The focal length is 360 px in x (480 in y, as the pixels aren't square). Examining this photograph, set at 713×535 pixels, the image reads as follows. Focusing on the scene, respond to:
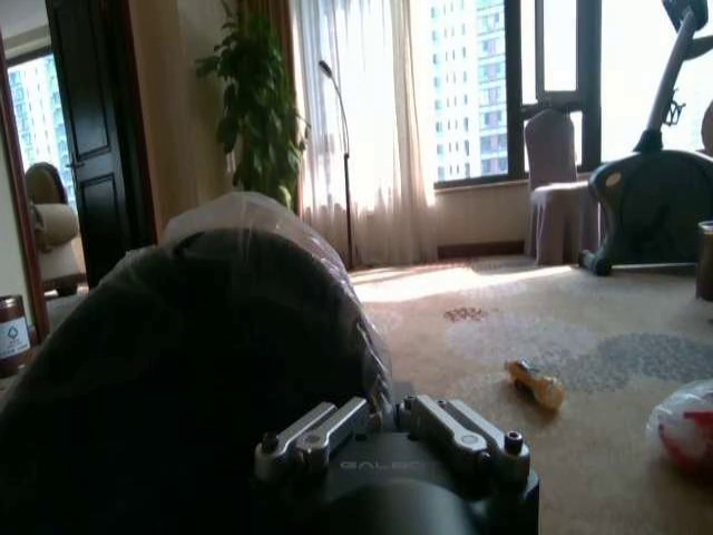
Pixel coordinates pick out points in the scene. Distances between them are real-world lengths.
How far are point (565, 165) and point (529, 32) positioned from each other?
93.0cm

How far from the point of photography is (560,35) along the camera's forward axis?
9.726ft

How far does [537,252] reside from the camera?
2.649 m

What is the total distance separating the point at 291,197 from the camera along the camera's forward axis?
3.003 metres

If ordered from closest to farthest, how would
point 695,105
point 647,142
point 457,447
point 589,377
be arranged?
point 457,447
point 589,377
point 647,142
point 695,105

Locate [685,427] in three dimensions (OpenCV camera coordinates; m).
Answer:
(0.631, 0.221, 0.696)

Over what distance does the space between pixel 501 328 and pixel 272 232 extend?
4.971 ft

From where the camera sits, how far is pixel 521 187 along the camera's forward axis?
3069 millimetres

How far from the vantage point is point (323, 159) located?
3507 mm

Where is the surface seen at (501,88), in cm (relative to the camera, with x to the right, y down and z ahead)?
(126.2, -124.0, 319.9)

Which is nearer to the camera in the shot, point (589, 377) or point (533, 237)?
point (589, 377)

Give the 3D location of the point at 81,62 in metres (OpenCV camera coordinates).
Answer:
(-2.177, -1.246, 2.813)

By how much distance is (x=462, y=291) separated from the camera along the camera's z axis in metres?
2.196

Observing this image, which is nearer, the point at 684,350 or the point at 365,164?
the point at 684,350

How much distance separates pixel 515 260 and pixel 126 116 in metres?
3.121

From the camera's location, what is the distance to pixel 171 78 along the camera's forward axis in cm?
271.3

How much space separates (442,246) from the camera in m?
3.326

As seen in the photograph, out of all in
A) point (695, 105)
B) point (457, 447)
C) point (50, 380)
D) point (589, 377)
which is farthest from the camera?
point (695, 105)

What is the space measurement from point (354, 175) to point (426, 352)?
224.6cm

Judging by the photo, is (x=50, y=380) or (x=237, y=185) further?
(x=237, y=185)

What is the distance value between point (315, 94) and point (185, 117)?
3.983 feet

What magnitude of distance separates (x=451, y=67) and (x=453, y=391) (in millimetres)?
2761

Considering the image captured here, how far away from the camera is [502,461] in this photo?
0.133m
